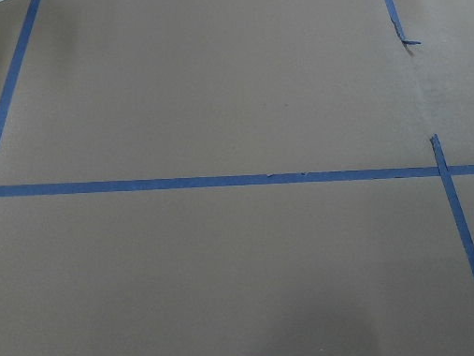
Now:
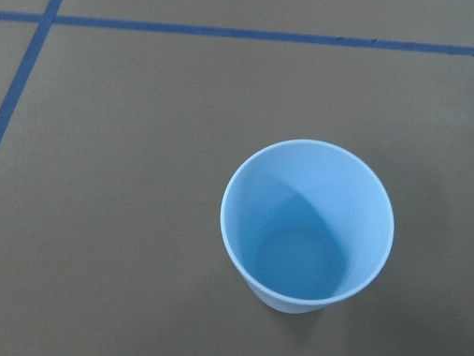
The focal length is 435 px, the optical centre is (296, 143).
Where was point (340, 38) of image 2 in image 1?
[272, 176]
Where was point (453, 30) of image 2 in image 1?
[376, 152]
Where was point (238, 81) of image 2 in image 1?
[177, 239]
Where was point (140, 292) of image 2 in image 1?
out of view
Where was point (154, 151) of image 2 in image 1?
[100, 334]
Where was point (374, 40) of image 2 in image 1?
[304, 173]
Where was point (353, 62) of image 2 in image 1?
[286, 201]
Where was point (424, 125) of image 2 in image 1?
[355, 262]
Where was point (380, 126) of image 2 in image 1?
[315, 270]
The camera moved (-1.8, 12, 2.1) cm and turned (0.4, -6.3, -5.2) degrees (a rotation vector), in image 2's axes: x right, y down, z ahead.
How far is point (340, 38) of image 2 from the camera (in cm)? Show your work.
In image 1: (272, 176)
Lens distortion: small
Corrected for the turn = (272, 176) rotated by (-0.4, 6.3, 5.2) degrees = (317, 179)
Shift in y = 179 − 38 = 141 px
Pixels from centre = 179 − 143 = 36 px
Depth = (focal length × move down − pixels from centre × move ahead) ÷ shift = (435 × 12 − 36 × 2.1) ÷ 141 = (5220 − 75.6) ÷ 141 = 5144.4 ÷ 141 = 36.5 cm
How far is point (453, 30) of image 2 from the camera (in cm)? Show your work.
In image 1: (376, 152)
Lens distortion: small
Corrected for the turn = (376, 152) rotated by (-0.4, 6.3, 5.2) degrees = (425, 165)
Shift in y = 165 − 30 = 135 px
Pixels from centre = 165 − 143 = 22 px
Depth = (focal length × move down − pixels from centre × move ahead) ÷ shift = (435 × 12 − 22 × 2.1) ÷ 135 = (5220 − 46.2) ÷ 135 = 5173.8 ÷ 135 = 38.3 cm
